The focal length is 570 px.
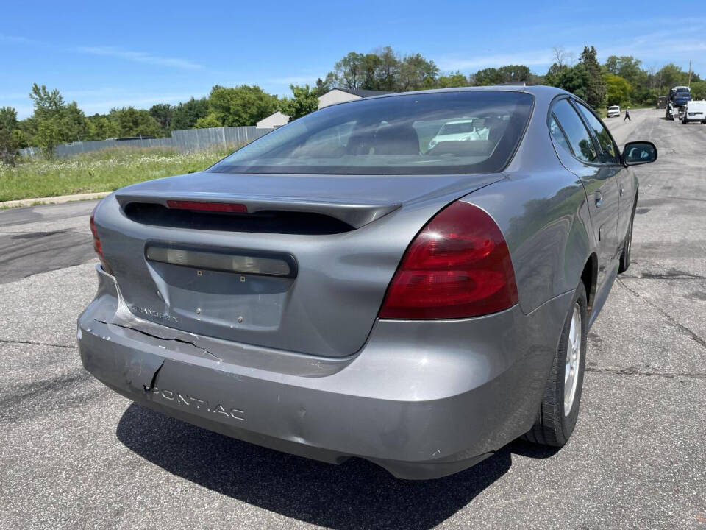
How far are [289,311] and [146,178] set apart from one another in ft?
66.2

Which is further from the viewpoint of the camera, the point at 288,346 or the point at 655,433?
the point at 655,433

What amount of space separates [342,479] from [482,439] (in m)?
0.81

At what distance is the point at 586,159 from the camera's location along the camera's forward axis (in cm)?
321

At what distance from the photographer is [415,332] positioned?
1.70m

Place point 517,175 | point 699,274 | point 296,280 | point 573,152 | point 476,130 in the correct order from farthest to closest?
point 699,274 > point 573,152 > point 476,130 > point 517,175 > point 296,280

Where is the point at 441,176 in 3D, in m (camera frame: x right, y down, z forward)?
(0.32, -0.32, 2.06)

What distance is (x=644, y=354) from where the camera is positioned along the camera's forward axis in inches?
141

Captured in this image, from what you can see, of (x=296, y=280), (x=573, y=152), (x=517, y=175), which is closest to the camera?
(x=296, y=280)

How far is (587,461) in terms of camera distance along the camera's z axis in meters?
2.42

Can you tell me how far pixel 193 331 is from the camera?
6.89 ft

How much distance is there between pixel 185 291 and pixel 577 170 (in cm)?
193

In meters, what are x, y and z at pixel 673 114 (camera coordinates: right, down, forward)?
(33.11, -15.55, 59.19)

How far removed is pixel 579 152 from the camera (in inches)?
124

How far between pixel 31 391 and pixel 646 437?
3.24m

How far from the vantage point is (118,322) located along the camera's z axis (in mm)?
2295

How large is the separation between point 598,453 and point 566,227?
100cm

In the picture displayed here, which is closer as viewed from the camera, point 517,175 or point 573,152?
point 517,175

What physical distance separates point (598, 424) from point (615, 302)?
2.18 meters

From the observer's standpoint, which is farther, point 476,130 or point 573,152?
point 573,152

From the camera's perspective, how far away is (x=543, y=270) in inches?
79.4

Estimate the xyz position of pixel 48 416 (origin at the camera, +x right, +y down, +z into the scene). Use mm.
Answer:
(-1584, 787, 2982)

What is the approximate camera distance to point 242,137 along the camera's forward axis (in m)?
53.1
